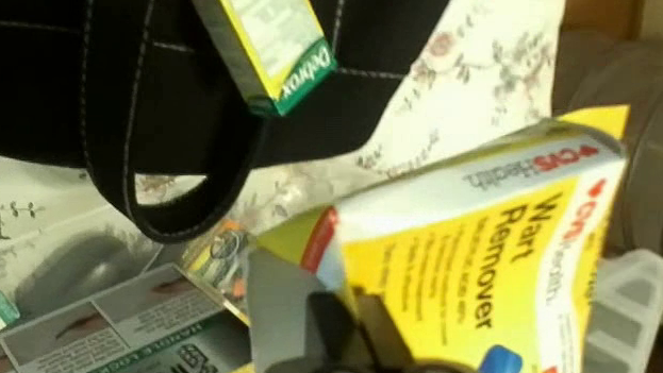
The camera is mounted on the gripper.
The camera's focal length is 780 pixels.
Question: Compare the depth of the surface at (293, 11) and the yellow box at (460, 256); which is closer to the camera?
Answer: The yellow box at (460, 256).

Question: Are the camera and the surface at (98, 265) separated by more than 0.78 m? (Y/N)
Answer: N.

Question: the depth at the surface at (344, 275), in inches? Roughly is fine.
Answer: 7 in.

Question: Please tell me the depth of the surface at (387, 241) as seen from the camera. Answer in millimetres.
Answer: 178 mm.

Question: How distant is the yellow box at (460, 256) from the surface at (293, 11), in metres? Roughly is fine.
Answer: 0.22 m.

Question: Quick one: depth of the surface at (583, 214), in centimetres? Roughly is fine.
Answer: 20 cm.

